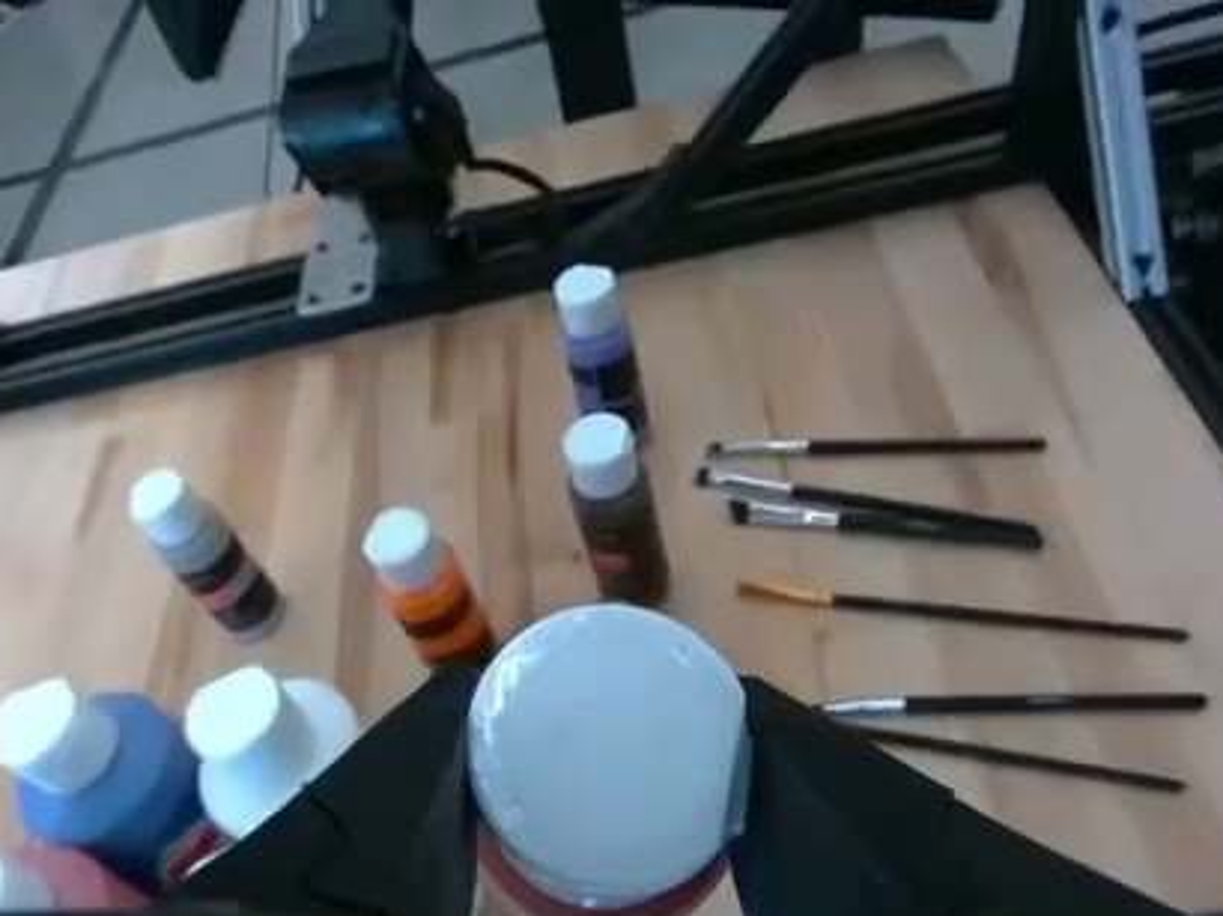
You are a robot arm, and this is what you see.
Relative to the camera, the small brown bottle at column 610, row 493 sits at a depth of 37.8cm.
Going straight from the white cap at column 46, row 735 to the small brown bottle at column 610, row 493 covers 21.4cm.
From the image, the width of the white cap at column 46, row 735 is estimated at 3.4cm.
